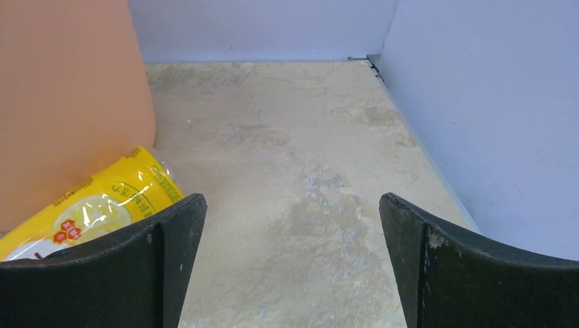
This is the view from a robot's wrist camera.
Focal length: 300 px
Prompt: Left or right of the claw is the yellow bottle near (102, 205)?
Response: left

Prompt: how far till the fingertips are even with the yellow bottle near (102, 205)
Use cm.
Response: 2.7 cm

